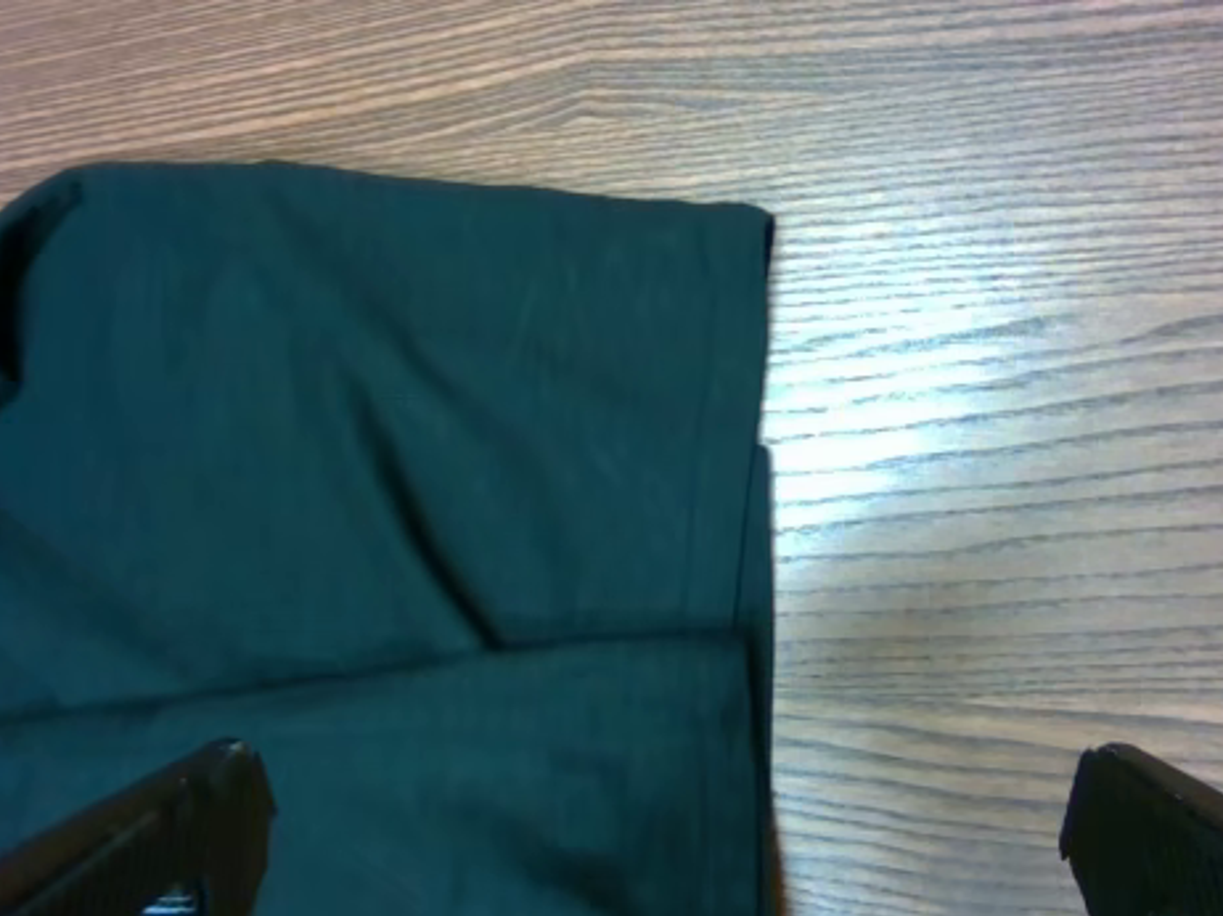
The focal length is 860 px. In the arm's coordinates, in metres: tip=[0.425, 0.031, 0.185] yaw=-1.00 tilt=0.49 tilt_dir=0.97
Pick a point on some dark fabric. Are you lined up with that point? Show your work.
Dark fabric: at (300, 472)
Where the gripper would land: (791, 594)
Gap right in the image ≈ -0.184 m
Gap up in the image ≈ 0.041 m
Image right, in the arm's axes = (cos(yaw), sin(yaw)) = (cos(-1.00), sin(-1.00)) = (0.540, -0.841)
Image up, in the arm's axes = (-sin(yaw), cos(yaw)) = (0.841, 0.540)
Move = gap right · image right + gap up · image up = -0.184 · (0.540, -0.841) + 0.041 · (0.841, 0.540) = (-0.065, 0.177) m
New position = tip + move = (0.425, 0.031) + (-0.065, 0.177) = (0.360, 0.208) m
Distance to move = √((-0.065)² + 0.177²) = 0.189 m
Lined up (within 0.02 m)? 0.189 ≥ 0.02, so no
